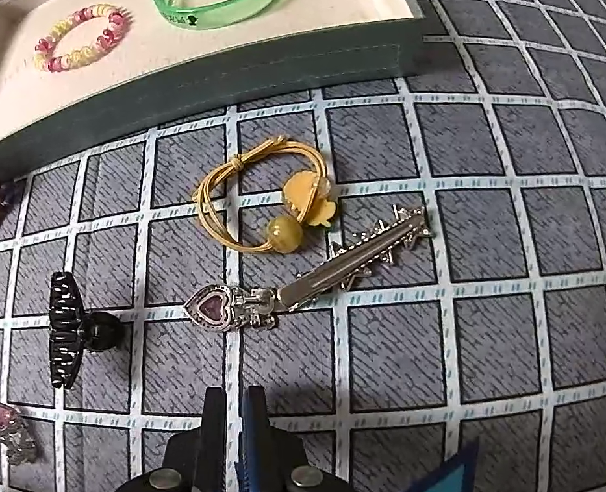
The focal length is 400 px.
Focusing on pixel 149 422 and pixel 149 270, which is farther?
pixel 149 270

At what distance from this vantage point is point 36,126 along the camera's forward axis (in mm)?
151

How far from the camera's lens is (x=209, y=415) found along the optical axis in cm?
9.3

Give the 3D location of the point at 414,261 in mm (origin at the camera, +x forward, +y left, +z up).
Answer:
(144, -41, -5)

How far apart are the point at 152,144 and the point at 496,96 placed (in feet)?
0.54

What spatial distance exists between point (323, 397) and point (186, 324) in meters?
0.06

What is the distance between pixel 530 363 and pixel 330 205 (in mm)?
96

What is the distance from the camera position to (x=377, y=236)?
14.4cm

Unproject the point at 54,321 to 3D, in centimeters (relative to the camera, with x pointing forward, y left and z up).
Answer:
(12.6, 9.2, -2.7)

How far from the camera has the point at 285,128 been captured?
0.552ft

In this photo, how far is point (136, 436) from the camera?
0.13m

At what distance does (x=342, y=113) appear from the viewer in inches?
6.58

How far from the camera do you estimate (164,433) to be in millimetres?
130

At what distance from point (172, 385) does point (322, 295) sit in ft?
0.21

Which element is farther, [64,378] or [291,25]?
[291,25]

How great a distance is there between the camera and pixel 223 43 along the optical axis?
0.620 ft

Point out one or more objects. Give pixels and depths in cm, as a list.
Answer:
- pink heart [214, 307]: 14.4 cm
